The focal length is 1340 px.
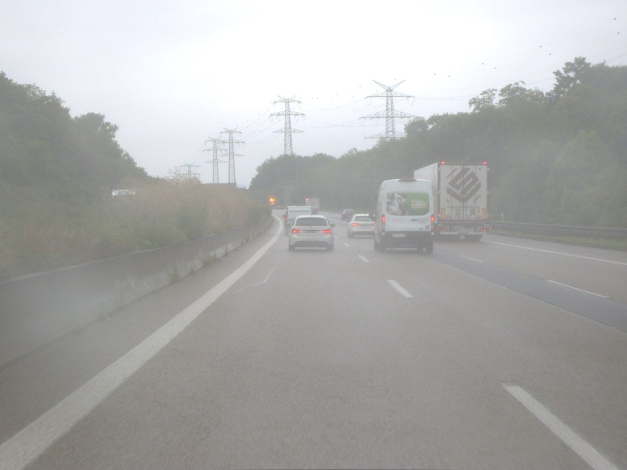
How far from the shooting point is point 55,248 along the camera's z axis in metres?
17.5

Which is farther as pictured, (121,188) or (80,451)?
(121,188)

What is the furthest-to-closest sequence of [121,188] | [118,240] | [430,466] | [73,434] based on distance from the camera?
[121,188]
[118,240]
[73,434]
[430,466]

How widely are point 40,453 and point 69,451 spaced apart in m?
0.20

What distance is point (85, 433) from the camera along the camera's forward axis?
30.4ft

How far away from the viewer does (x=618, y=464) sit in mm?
8135

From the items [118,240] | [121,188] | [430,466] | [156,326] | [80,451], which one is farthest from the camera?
[121,188]

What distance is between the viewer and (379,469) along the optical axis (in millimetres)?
7879

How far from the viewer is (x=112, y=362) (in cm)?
1318

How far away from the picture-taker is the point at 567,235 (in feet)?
214

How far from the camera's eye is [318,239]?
165 feet

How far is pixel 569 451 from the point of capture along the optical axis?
861 centimetres

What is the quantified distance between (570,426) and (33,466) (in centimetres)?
390

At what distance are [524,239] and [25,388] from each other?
55881mm

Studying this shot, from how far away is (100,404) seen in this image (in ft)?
34.8

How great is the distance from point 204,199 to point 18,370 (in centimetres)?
2793

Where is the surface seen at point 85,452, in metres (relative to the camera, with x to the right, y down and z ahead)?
(-1.44, 1.37, 8.52)

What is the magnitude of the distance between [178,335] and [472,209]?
1987 inches

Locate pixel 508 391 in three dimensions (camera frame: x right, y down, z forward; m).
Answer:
(1.66, 1.32, 11.40)

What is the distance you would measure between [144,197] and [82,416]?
22668mm

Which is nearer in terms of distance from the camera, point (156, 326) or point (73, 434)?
point (73, 434)

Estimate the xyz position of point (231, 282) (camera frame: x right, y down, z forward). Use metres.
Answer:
(-1.71, 0.99, 28.07)

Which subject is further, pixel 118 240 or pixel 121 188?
pixel 121 188
